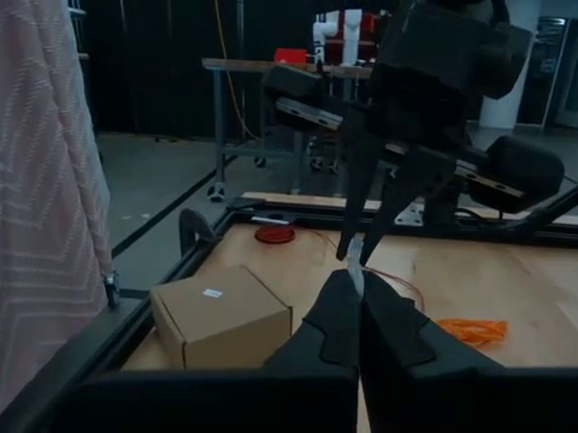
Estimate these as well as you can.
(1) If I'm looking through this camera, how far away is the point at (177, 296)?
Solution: 0.38 metres
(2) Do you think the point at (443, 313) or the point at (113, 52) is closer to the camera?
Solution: The point at (443, 313)
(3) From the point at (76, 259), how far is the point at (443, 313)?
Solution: 1.08 metres
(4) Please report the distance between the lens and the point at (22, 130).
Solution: 1.04 metres
